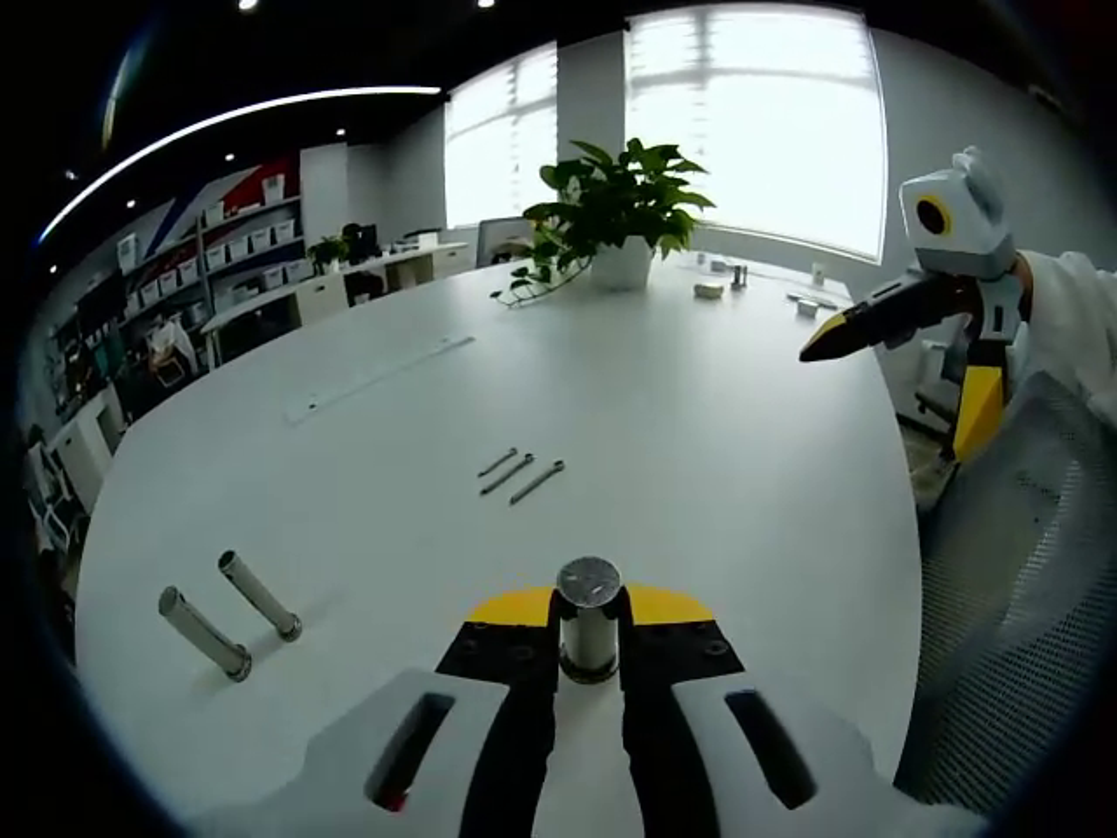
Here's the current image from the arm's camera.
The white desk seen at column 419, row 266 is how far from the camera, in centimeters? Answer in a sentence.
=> The white desk seen at column 419, row 266 sits about 292.9 centimeters away.
